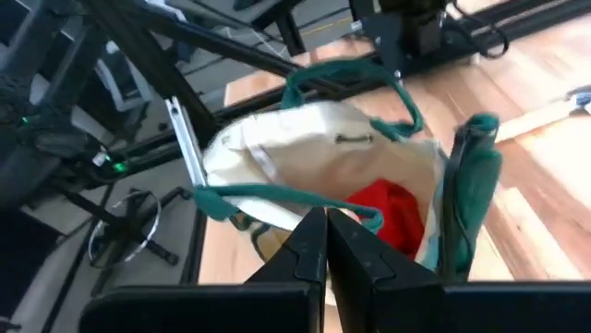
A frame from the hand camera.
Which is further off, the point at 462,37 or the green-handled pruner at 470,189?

the point at 462,37

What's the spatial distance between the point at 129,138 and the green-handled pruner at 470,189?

approx. 118.5 in

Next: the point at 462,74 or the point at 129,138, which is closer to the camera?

the point at 462,74

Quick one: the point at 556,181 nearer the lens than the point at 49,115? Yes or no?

yes

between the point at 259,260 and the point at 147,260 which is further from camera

the point at 147,260

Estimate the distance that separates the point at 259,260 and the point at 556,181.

approx. 12.3 in

